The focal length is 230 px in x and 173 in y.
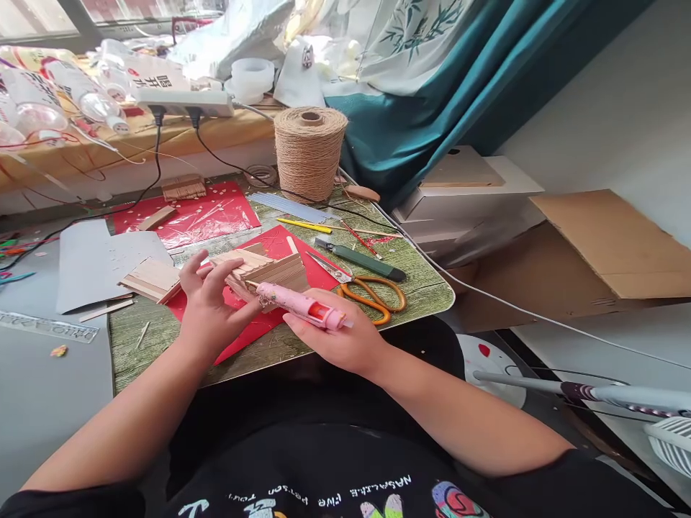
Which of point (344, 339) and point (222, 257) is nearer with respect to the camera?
point (344, 339)

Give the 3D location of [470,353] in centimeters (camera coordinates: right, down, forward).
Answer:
(50.1, 52.5, 107.3)

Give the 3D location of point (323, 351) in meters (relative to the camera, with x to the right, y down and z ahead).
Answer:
(-0.023, 0.125, 0.228)

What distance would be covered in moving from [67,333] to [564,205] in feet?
3.885

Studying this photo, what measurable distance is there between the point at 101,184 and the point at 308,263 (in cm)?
55.9

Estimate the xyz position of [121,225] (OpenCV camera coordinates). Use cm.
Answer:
(-48.5, -9.9, 40.6)

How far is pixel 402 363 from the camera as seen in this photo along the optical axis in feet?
0.837

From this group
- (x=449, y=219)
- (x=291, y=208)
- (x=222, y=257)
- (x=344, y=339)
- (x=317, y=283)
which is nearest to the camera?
(x=344, y=339)

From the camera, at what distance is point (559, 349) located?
95.8 centimetres

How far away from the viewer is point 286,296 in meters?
0.223

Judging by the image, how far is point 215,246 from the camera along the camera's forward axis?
41.8cm

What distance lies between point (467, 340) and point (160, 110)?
4.592 ft

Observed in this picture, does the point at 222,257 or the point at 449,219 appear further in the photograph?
the point at 449,219

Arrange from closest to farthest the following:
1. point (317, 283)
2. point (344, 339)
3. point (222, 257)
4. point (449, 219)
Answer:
point (344, 339) → point (222, 257) → point (317, 283) → point (449, 219)

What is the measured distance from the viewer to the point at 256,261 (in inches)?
10.76

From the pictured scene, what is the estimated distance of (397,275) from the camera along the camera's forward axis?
44.6 cm

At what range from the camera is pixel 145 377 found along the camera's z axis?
8.35 inches

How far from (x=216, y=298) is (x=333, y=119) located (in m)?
0.430

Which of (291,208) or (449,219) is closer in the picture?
(291,208)

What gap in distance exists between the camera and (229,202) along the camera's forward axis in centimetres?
49.4

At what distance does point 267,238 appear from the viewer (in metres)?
0.452

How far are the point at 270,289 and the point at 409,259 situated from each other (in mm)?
324

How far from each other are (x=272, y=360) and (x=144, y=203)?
0.536 m
